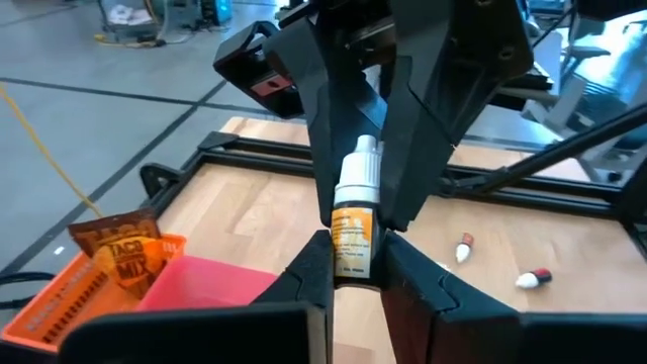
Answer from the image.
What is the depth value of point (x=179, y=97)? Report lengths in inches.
107.0in.
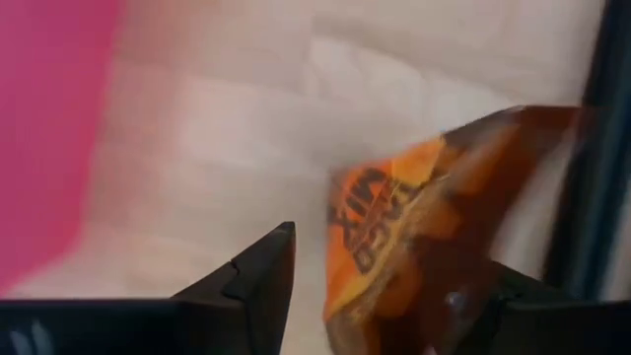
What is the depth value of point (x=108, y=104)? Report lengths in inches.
7.0in.
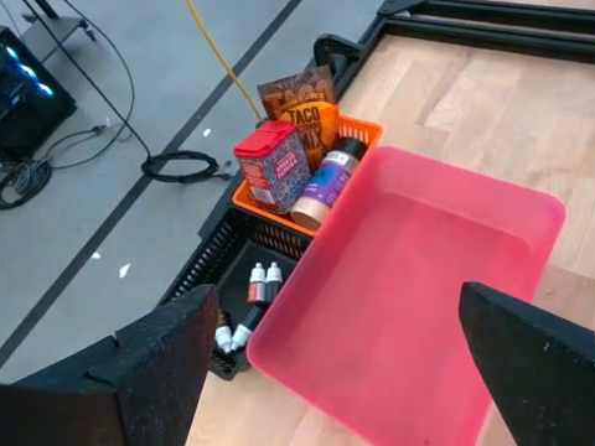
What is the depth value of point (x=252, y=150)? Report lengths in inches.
15.9in.
